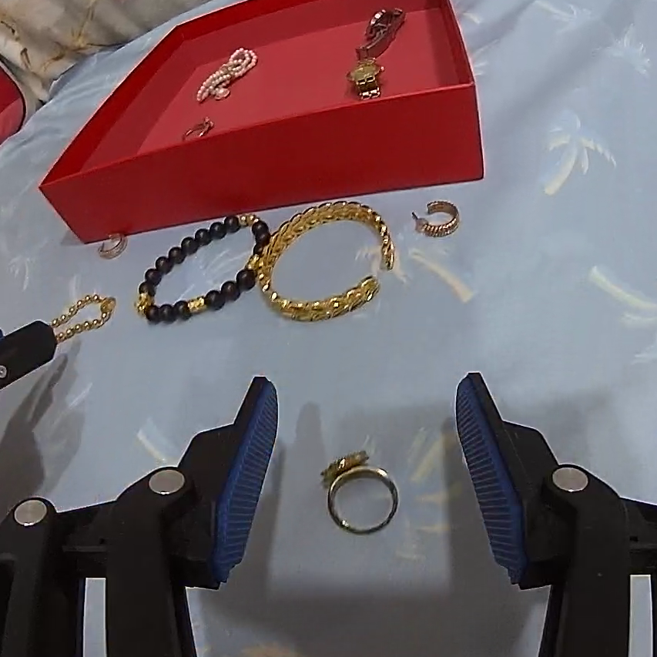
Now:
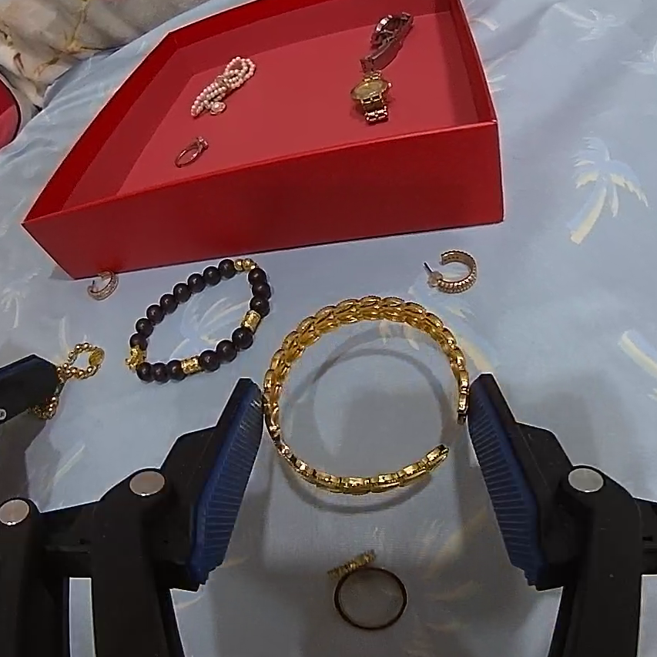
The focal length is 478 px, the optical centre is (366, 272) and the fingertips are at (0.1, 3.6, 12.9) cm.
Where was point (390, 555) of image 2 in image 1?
[380, 459]
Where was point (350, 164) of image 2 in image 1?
[345, 122]
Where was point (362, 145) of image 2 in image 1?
[355, 105]
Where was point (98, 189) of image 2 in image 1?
[108, 163]
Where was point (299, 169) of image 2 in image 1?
[299, 127]
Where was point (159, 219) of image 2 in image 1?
[168, 183]
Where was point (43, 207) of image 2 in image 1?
[60, 171]
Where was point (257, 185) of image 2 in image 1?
[261, 147]
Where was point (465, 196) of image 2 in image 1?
[449, 157]
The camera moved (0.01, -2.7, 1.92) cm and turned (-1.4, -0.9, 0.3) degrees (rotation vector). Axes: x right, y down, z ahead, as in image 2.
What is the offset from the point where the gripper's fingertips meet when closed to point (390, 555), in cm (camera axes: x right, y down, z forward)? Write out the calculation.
Match in image 1: (380, 459)
Lens distortion: too large to triangulate
Depth: about 11.8 cm
Right of the camera: about 0.7 cm
Down from the camera: about 8.0 cm
From the fingertips = (right, down, depth) - fingertips = (0.7, 8.0, 11.8) - (0.1, 3.6, 12.9) = (0.6, 4.4, -1.1) cm
Is that point where the fingertips would close? no
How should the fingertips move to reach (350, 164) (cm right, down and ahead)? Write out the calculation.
Match in image 1: (345, 122)
Lens distortion: small
Without the rotation = (345, 122) rotated by (1.4, 0.9, -0.3) degrees = (352, 109)
Shift in y = 109 - 164 = -55 px
Pixels from centre = 109 - 272 = -163 px
Depth = (focal length * move down - pixels from centre * move ahead) / shift = (478 * (-2.7) - (-163) * 1.92) / (-55) = (-1290.6 - (-312.96)) / (-55) = -977.64 / (-55) = 17.8 cm
Right of the camera = (x - centre x) * depth / focal length = (350 - 366) * 17.8 / 478 = -0.6 cm
Down from the camera = (y - centre y) * depth / focal length = (164 - 272) * 17.8 / 478 = -4.0 cm
From the fingertips = (right, down, depth) - fingertips = (-0.6, -4.0, 17.8) - (0.1, 3.6, 12.9) = (-0.7, -7.6, 4.9) cm
Is that point where the fingertips would close? no
